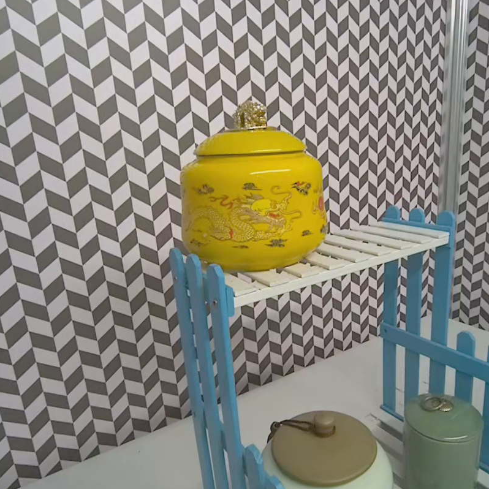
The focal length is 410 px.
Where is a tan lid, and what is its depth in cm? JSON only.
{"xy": [325, 454], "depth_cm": 37.5}
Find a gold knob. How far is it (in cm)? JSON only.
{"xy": [252, 120], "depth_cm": 34.5}
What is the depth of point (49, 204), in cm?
51.5
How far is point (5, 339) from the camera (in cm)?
51.6
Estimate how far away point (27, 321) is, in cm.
52.6
